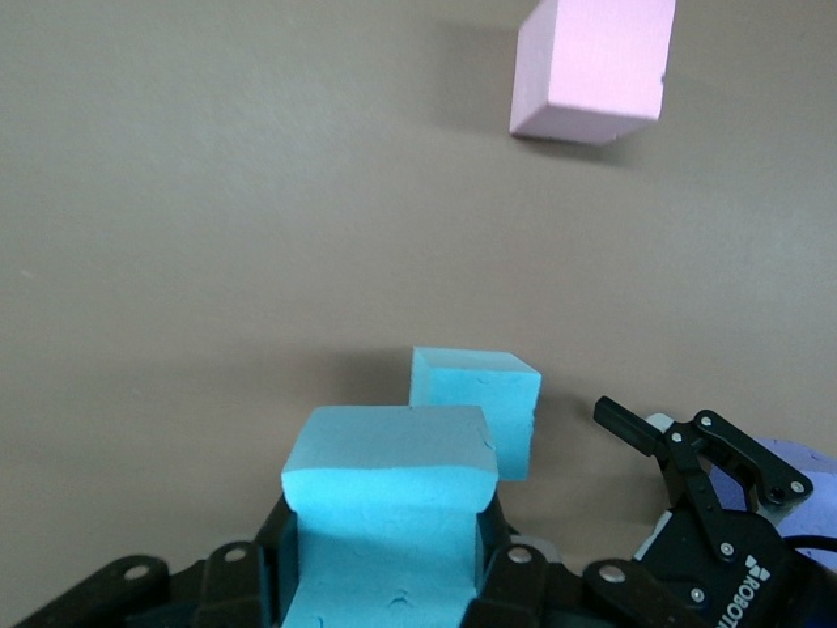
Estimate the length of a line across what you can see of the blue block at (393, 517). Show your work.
Actual size ≈ 4.6 cm
Endpoints: (298, 517), (475, 517)
Apparent size = 475 − 298 = 177 px
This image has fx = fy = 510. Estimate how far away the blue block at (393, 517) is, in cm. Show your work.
Distance from the camera = focal length × actual size / apparent size = 510 × 4.6 / 177 = 13.3 cm
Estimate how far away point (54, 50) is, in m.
0.267
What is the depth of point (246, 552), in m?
0.114
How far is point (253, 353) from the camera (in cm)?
30.2
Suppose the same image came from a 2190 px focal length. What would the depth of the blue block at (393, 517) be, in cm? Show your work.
Distance from the camera = focal length × actual size / apparent size = 2190 × 4.6 / 177 = 56.9 cm
